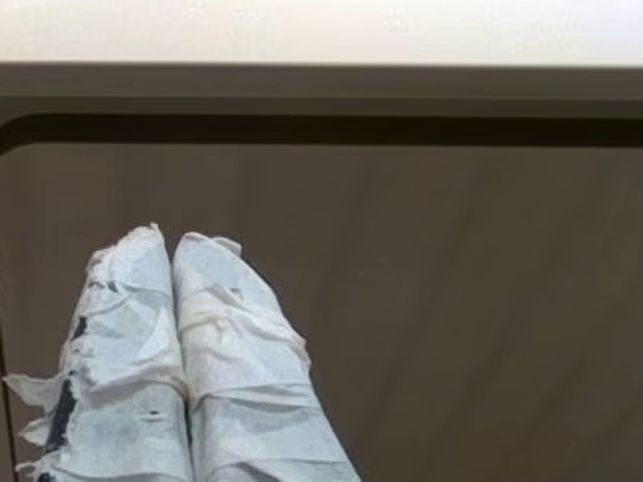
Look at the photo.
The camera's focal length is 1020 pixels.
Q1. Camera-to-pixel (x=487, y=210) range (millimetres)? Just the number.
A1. 434

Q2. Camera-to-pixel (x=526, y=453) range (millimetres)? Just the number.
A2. 614

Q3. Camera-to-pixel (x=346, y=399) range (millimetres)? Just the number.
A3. 543

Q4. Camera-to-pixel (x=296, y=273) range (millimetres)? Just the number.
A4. 451

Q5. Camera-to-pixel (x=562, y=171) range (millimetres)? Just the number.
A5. 422

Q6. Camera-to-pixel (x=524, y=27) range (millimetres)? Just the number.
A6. 396

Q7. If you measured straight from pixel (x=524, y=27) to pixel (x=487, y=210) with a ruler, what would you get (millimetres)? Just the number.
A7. 75

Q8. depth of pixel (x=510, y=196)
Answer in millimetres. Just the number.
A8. 429

